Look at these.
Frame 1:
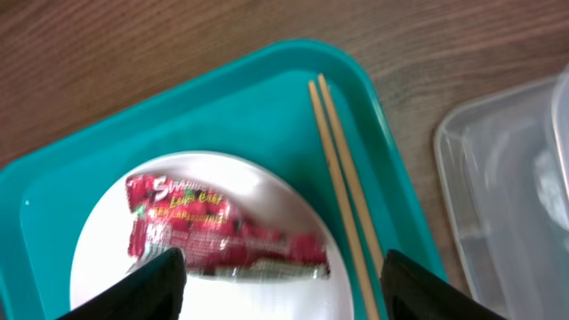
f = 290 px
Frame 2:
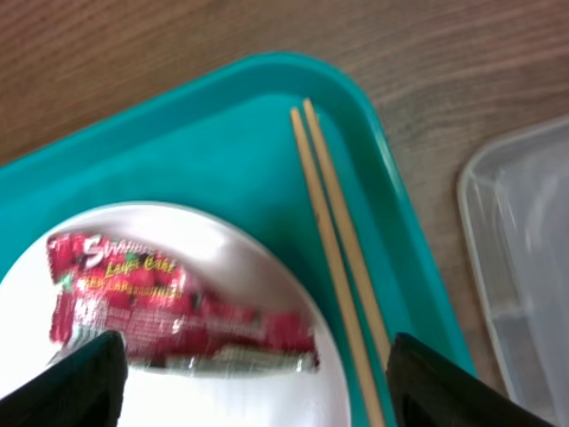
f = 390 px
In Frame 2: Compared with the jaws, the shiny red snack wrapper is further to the left in the image.
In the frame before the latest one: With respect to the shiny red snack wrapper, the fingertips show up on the right side of the frame.
